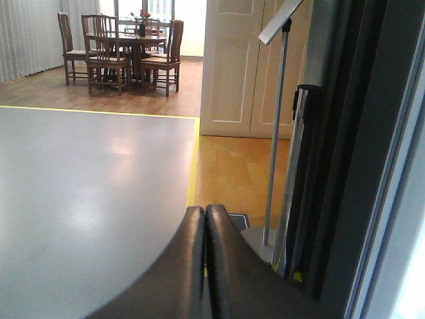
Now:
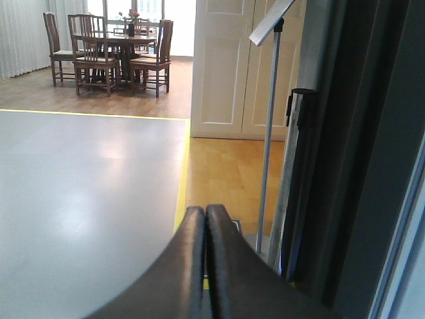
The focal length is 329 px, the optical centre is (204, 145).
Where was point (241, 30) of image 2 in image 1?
[250, 30]
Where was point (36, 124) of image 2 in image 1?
[50, 121]
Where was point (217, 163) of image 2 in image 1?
[225, 160]
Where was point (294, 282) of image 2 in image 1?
[299, 272]
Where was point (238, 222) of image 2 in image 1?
[246, 216]
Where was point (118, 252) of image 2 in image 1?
[130, 242]
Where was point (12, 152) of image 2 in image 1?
[28, 147]
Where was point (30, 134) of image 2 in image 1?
[45, 131]
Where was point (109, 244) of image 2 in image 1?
[122, 235]
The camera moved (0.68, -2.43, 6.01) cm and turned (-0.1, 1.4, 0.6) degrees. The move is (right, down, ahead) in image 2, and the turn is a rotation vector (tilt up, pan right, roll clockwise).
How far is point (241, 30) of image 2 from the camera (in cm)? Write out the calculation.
Match in image 1: (250, 30)
Lens distortion: small
Without the rotation = (250, 30) rotated by (0.1, -1.4, -0.6) degrees = (241, 29)
Disparity in y = 29 - 30 = -1 px, too small to triangulate
Estimated depth ≈ 265.2 cm
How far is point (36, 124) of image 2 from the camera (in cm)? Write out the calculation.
Match in image 1: (50, 121)
Lens distortion: small
Without the rotation = (50, 121) rotated by (0.1, -1.4, -0.6) degrees = (40, 122)
Disparity in x = 40 - 36 = 4 px, too small to triangulate
Estimated depth ≈ 308.9 cm
